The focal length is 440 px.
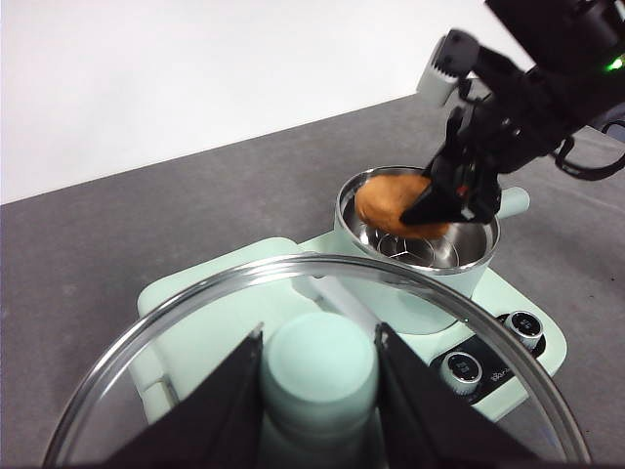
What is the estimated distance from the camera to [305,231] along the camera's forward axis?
0.608m

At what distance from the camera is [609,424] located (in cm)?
43.3

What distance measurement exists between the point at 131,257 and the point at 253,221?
0.162 meters

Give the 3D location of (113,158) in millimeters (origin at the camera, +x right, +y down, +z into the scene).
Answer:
(-306, -113, 663)

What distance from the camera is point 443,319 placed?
0.413 meters

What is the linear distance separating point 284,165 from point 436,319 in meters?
0.402

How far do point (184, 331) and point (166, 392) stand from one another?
4.9cm

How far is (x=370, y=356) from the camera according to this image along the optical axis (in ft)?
0.348

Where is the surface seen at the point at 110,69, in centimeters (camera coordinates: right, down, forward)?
(-27.7, -21.9, 59.1)

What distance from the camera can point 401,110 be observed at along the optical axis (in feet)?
2.949

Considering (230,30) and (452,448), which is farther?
(230,30)

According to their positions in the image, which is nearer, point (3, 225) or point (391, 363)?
point (391, 363)

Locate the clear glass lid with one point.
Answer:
[176, 332]

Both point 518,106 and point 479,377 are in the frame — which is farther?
point 479,377

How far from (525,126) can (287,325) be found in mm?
288

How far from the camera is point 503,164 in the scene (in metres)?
0.362

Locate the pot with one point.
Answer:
[414, 259]

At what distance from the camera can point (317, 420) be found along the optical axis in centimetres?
9.8

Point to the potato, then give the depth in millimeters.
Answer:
(391,201), 428 millimeters

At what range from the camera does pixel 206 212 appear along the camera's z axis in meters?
0.621
